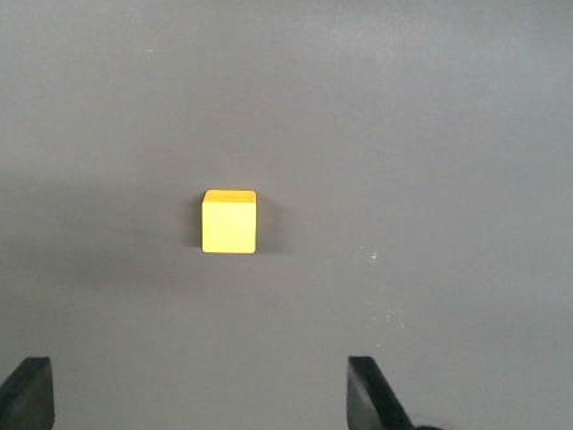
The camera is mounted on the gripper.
**Question:** check: width of the yellow block < 12cm?
A) Yes
B) No
**Answer:** A) Yes

**Question:** Give me the depth of the yellow block.
A) 23.3cm
B) 47.7cm
**Answer:** B) 47.7cm

